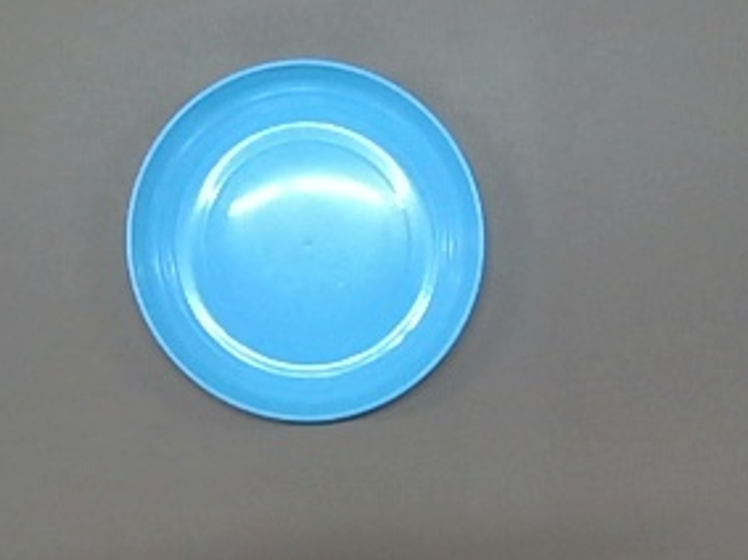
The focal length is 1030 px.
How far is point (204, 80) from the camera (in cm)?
57.8
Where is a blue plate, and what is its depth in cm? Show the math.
Location: (305, 249)
Endpoints: (305, 62), (305, 421)
Apparent size = 421 - 62 = 359 px
Physical size ≈ 19.8 cm
Distance = focal length × physical size / apparent size = 1030 × 19.8 / 359 = 56.8 cm
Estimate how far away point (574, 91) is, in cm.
58.1
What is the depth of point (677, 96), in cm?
58.2
